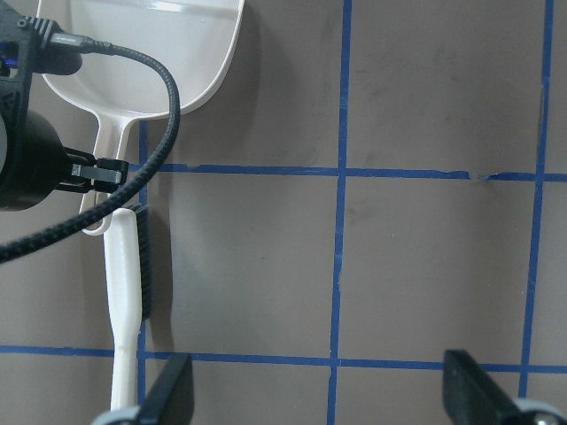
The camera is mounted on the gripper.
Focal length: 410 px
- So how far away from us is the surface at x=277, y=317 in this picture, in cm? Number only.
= 51.4
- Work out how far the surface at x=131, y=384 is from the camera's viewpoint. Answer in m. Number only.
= 0.459
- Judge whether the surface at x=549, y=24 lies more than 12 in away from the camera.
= yes
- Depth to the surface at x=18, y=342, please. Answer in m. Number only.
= 0.527
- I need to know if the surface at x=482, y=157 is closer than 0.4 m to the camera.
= no
